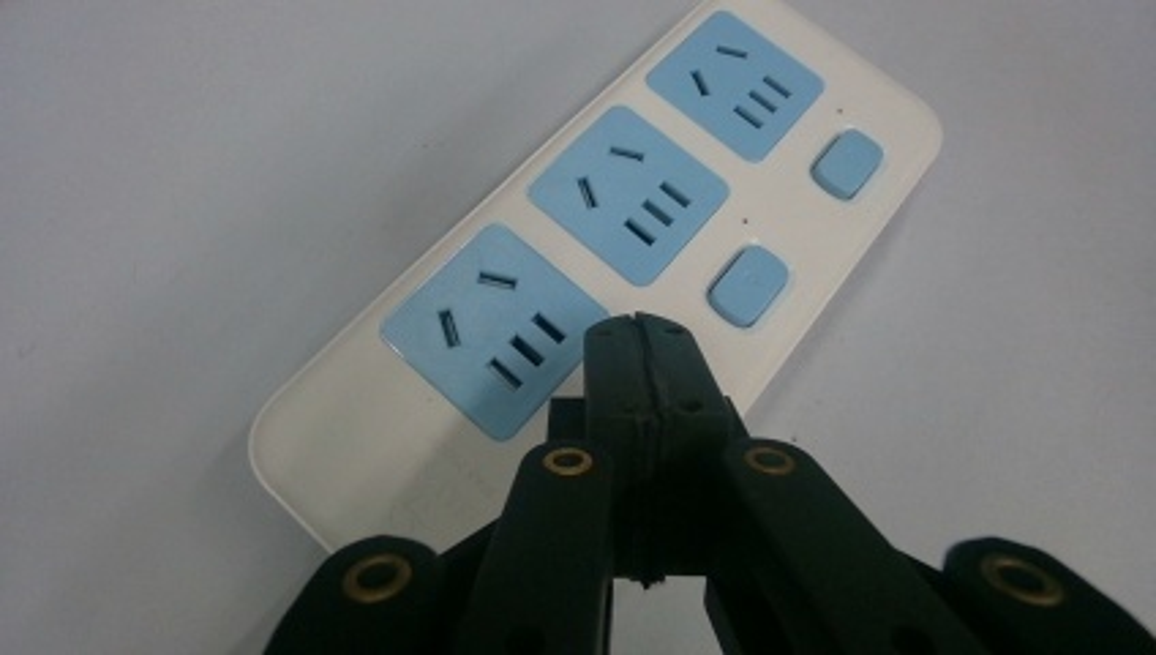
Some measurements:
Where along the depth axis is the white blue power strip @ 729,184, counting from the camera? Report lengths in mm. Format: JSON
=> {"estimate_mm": 133}
